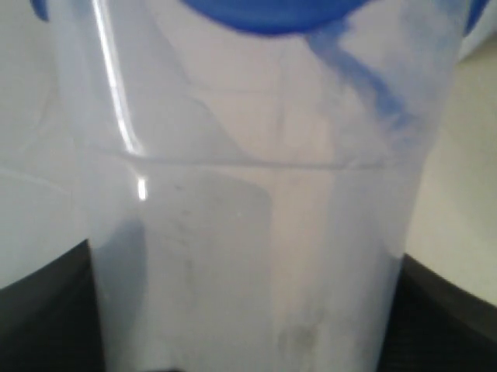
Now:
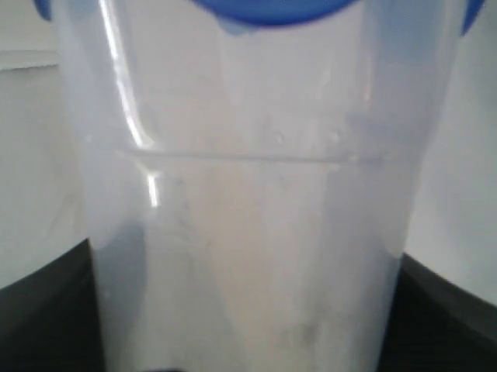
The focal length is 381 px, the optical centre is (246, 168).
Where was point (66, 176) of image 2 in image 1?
[37, 52]
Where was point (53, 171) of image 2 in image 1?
[22, 48]
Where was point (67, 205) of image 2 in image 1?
[44, 84]
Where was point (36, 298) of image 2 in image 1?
on the gripper
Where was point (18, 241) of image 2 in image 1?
out of view
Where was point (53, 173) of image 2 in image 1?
[22, 51]
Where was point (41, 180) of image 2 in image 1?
[10, 59]
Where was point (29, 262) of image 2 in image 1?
[10, 145]
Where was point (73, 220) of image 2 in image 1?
[53, 99]
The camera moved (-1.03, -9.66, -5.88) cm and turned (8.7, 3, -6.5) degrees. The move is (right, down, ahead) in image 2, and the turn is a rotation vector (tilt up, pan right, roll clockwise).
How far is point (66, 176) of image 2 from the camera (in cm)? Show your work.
Same point in image 1: (37, 52)
Lens distortion: small
With the camera's turn undone = (37, 52) rotated by (-8.7, -3, 6.5) degrees = (30, 87)
Disparity in y = 87 - 176 = -89 px
Pixels from centre = 87 - 168 = -81 px
Depth = (focal length × move down - pixels from centre × move ahead) / disparity = (381 × (-9.66) - (-81) × (-5.88)) / (-89) = (-3680.46 - 476.28) / (-89) = -4156.74 / (-89) = 46.7 cm
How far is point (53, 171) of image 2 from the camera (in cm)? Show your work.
Same point in image 1: (22, 48)
Lens distortion: small
With the camera's turn undone = (22, 48) rotated by (-8.7, -3, 6.5) degrees = (16, 81)
Disparity in y = 81 - 171 = -90 px
Pixels from centre = 81 - 168 = -87 px
Depth = (focal length × move down - pixels from centre × move ahead) / disparity = (381 × (-9.66) - (-87) × (-5.88)) / (-90) = (-3680.46 - 511.56) / (-90) = -4192.02 / (-90) = 46.6 cm
